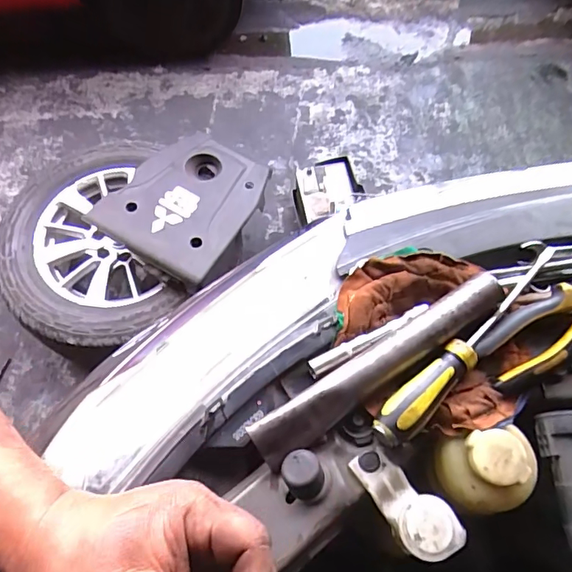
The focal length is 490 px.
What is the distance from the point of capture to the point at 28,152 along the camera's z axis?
1.96 meters

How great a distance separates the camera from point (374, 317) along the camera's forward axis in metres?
0.44

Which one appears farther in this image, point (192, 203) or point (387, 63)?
point (387, 63)

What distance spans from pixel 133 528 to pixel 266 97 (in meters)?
2.00

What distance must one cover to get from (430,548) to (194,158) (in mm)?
1382

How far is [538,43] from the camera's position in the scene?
2.12 m

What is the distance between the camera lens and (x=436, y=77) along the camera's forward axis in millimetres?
2029

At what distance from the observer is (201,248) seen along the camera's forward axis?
1.38m

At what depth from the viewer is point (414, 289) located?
17.49 inches

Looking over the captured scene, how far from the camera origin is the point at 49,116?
2.01 meters

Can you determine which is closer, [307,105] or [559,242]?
[559,242]

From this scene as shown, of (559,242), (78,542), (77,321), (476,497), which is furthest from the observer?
(77,321)

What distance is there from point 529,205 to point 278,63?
1794mm

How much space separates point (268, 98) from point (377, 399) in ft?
6.11

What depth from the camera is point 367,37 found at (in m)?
2.20

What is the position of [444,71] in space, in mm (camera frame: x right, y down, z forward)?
(650, -879, 2011)

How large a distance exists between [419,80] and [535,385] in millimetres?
1918

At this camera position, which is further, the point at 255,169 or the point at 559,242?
the point at 255,169

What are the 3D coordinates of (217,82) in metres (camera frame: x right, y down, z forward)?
(-0.287, -0.845, 2.045)

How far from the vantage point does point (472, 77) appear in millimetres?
2023

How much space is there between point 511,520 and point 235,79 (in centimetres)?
196.9

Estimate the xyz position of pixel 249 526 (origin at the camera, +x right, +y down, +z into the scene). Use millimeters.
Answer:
(-17, 115, 234)

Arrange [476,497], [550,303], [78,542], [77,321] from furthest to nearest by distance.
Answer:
[77,321]
[550,303]
[476,497]
[78,542]
